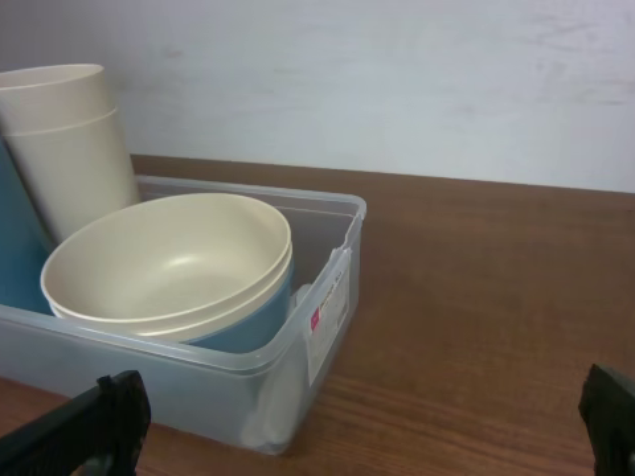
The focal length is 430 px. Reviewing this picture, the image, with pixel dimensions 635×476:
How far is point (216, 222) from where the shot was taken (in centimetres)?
39.4

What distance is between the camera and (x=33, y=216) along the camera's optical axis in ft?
1.117

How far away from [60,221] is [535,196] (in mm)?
522

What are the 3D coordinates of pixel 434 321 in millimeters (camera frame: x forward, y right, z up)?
(357, 100, -71)

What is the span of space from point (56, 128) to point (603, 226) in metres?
0.534

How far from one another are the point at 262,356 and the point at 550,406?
0.201 metres

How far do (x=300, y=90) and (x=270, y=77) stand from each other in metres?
0.051

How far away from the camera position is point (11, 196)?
31.4 centimetres

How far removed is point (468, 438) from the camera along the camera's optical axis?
10.36 inches

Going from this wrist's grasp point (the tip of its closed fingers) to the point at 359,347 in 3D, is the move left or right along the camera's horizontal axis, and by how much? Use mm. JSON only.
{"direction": "right", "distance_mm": 26}

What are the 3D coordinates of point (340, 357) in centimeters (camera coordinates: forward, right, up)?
(33.5, 1.9, -9.3)

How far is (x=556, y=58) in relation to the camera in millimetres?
483

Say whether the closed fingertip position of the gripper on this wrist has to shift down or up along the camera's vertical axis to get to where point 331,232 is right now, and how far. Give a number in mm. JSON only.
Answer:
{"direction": "up", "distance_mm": 40}

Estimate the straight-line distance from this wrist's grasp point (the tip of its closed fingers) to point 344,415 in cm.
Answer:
21.2

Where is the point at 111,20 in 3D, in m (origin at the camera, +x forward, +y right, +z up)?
(0.698, -0.321, 0.342)

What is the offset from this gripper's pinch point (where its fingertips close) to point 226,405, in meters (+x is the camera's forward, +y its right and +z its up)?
(0.147, -0.058, -0.058)

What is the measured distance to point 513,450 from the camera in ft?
0.828

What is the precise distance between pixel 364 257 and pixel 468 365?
172 millimetres

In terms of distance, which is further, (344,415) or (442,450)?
(344,415)

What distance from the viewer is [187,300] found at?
37.1cm

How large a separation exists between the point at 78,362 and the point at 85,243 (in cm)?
10.1

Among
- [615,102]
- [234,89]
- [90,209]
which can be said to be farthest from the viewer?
[234,89]

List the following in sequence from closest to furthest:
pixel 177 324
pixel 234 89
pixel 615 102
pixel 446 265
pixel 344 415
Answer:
pixel 177 324, pixel 344 415, pixel 446 265, pixel 615 102, pixel 234 89

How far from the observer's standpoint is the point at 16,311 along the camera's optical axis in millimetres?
263

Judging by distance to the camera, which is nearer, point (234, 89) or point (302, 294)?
point (302, 294)

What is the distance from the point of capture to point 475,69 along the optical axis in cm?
52.4
